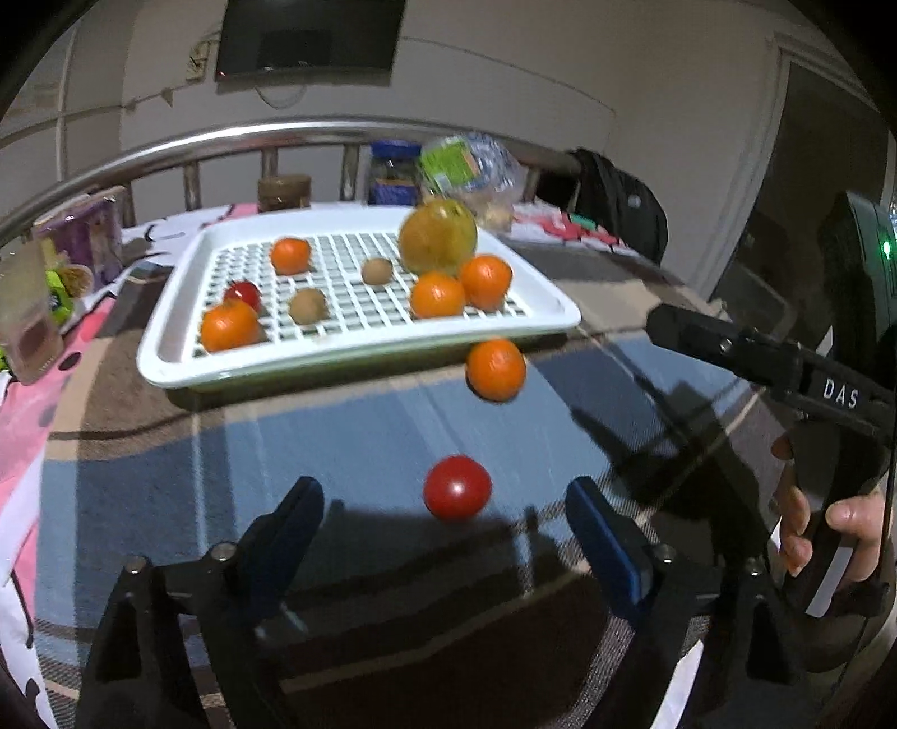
The small red tomato at pixel (243,293) stays where it is. Does the loose red tomato at pixel (457,487) need to be moved left or right to reach it? -> Left.
Is the small red tomato at pixel (243,293) on the right-hand or left-hand side of the large yellow-green fruit at pixel (437,235) in this picture? -> Left.
In the image, going from the small red tomato at pixel (243,293) to the loose red tomato at pixel (457,487), is the direction up or down? -> Down.
Would carrying the loose red tomato at pixel (457,487) to the large yellow-green fruit at pixel (437,235) move it farther from the camera or closer to the camera? -> Farther.
with the large yellow-green fruit at pixel (437,235) as reference, is the loose red tomato at pixel (457,487) up or down in the image -> Down.
Hey, can you tell me if the loose red tomato at pixel (457,487) is narrower than 0.52 in? (Y/N) -> N.
